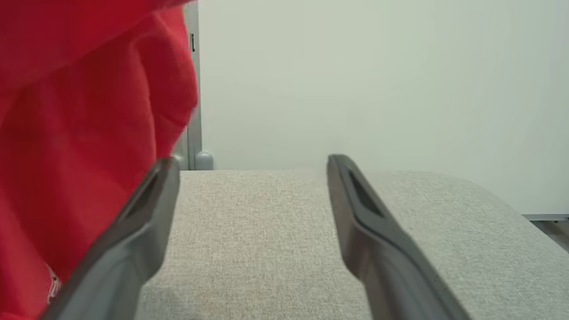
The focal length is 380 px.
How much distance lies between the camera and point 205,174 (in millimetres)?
444

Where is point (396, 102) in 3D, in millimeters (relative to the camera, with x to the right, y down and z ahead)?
(204, -107, 710)

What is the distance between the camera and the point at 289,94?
2.289 ft

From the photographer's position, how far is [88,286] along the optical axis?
0.067 metres

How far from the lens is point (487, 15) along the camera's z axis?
64.3cm

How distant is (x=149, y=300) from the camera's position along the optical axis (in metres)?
0.264

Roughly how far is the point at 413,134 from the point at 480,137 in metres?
0.133

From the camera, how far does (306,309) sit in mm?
276

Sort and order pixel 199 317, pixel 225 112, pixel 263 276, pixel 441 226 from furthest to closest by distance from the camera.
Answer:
pixel 225 112 → pixel 441 226 → pixel 263 276 → pixel 199 317

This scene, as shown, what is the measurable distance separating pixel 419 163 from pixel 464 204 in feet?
1.136

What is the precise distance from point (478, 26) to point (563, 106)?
249 mm

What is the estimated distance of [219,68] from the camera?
0.671 metres

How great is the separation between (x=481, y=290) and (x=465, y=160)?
52.4cm

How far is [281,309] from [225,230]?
95 millimetres

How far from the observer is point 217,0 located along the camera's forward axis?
616 millimetres

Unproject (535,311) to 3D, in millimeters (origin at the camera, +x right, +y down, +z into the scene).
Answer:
(186, 113, 306)

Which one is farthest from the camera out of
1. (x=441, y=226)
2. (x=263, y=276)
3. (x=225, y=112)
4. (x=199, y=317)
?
(x=225, y=112)

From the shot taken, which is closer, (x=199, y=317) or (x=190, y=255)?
(x=199, y=317)

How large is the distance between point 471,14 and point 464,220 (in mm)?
400

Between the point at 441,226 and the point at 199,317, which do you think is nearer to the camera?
the point at 199,317

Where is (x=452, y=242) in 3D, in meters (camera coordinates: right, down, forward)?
(0.154, 0.076, 0.373)

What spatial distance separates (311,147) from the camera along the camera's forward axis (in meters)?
0.749

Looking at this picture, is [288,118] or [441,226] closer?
[441,226]
